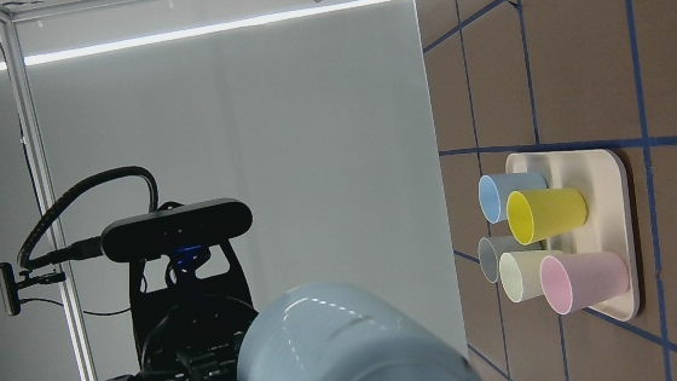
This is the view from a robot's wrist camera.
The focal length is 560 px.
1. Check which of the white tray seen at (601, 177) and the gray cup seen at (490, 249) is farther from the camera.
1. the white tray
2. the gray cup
2. the gray cup
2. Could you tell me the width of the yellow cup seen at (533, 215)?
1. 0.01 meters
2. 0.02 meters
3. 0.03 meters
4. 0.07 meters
4. 0.07 meters
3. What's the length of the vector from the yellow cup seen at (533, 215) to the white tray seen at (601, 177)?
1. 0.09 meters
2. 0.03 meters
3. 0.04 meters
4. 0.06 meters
1. 0.09 meters
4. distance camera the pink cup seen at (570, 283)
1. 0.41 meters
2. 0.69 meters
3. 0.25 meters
2. 0.69 meters
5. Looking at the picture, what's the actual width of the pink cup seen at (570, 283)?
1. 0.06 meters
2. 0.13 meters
1. 0.06 meters
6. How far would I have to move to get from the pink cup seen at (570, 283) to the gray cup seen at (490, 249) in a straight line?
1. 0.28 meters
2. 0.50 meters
1. 0.28 meters
